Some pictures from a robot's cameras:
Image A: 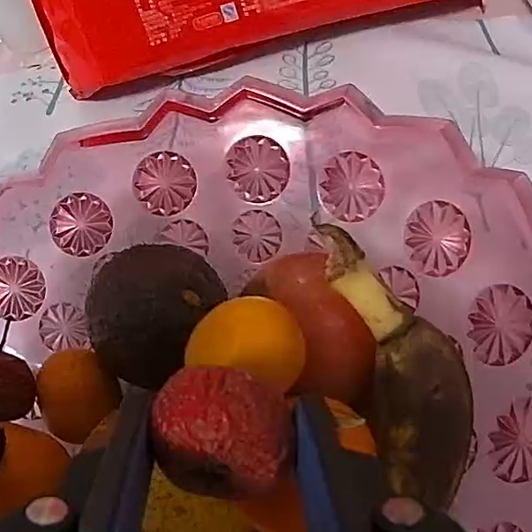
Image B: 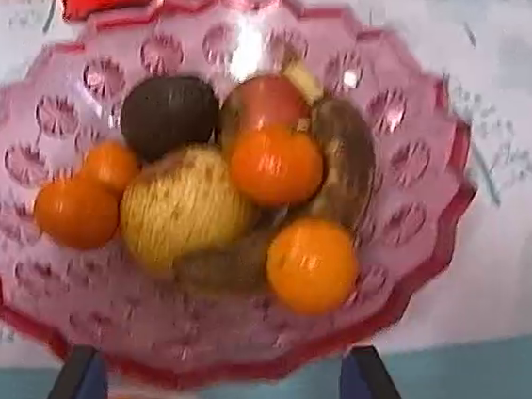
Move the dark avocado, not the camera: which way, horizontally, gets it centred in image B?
right
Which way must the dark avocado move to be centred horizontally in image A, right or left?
right
